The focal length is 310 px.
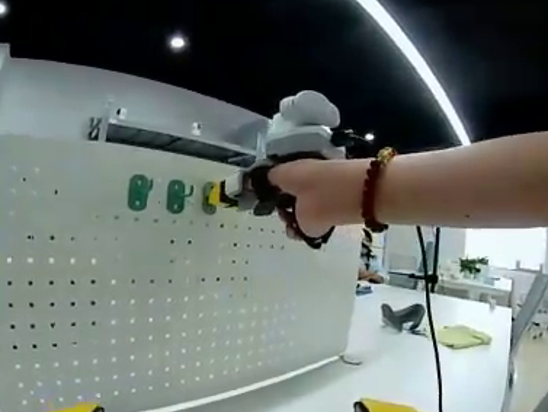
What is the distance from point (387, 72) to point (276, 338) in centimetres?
358.4

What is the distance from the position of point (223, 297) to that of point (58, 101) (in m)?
2.75

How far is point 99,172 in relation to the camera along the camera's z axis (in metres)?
0.32

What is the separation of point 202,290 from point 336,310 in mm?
357

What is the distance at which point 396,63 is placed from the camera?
3.07 m

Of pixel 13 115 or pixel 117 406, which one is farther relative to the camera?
pixel 13 115

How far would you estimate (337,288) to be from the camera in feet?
2.13

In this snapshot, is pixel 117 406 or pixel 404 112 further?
pixel 404 112

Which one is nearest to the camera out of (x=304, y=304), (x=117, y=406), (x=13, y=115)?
(x=117, y=406)

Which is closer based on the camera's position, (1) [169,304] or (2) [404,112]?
(1) [169,304]

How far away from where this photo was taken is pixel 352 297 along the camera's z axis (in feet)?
2.28

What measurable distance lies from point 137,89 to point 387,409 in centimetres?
323.7

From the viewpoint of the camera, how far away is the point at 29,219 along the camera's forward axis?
10.19 inches

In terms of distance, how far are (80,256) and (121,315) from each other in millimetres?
91

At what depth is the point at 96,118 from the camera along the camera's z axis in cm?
234.5

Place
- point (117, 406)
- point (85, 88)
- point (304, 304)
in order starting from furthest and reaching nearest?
point (85, 88) > point (304, 304) > point (117, 406)

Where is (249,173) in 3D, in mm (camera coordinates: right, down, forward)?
(-26, -34, 329)

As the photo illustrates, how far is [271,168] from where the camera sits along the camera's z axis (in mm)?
313

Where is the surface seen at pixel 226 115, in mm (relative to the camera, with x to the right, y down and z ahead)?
(-529, -1074, 3499)

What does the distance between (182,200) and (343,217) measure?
0.23 metres

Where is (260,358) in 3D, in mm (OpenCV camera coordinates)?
(-17, 264, 490)

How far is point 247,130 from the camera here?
3.33m

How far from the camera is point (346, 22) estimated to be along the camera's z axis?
2.54 meters
